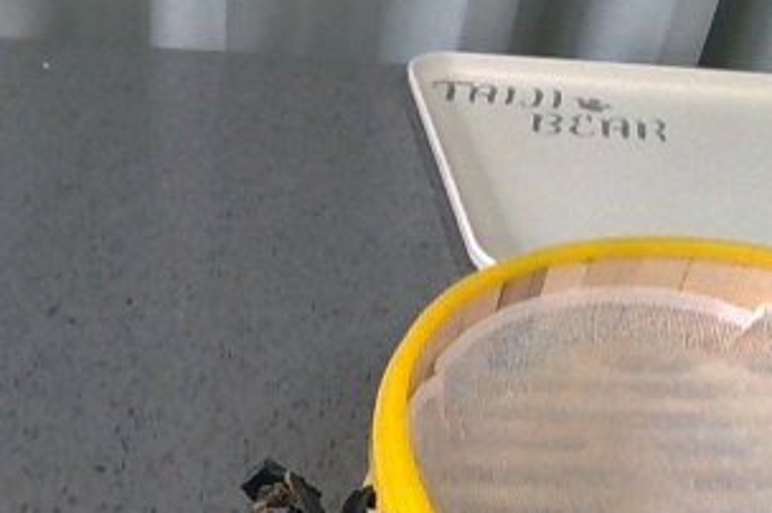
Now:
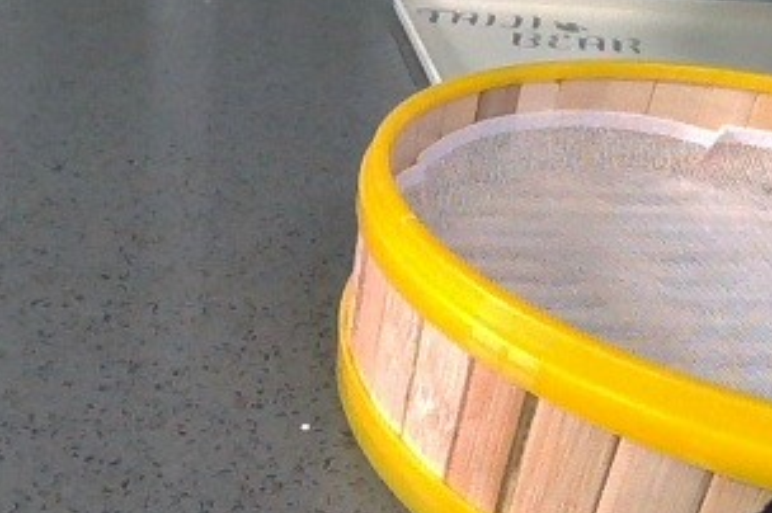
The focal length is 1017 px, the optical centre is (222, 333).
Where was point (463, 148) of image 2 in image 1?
[485, 339]
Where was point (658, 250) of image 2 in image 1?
[691, 465]
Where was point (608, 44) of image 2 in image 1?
[632, 129]
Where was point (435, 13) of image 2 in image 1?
[452, 87]
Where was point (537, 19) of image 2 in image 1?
[558, 94]
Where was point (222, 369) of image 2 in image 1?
out of view
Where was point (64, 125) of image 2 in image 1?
[60, 249]
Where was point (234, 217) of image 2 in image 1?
[238, 380]
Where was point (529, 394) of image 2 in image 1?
out of view
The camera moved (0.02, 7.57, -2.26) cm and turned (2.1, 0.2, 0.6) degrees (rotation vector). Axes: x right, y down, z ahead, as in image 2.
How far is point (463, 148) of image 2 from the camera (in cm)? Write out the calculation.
In image 1: (485, 339)
Lens distortion: small
Without the rotation = (485, 339) rotated by (-2.1, -0.2, -0.6) degrees = (482, 374)
Disparity in y = 374 - 148 = 226 px
Pixels from centre = 374 - 333 = 41 px
Depth = (focal length * move down - pixels from centre * move ahead) / disparity = (1017 * 7.57 - 41 * (-2.26)) / 226 = (7698.69 - (-92.66)) / 226 = 7791.35 / 226 = 34.5 cm
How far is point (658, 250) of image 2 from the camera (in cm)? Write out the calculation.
In image 1: (691, 465)
Lens distortion: small
Without the rotation = (691, 465) rotated by (-2.1, -0.2, -0.6) degrees = (691, 498)
Disparity in y = 498 - 250 = 248 px
Pixels from centre = 498 - 333 = 165 px
Depth = (focal length * move down - pixels from centre * move ahead) / disparity = (1017 * 7.57 - 165 * (-2.26)) / 248 = (7698.69 - (-372.9)) / 248 = 8071.59 / 248 = 32.5 cm
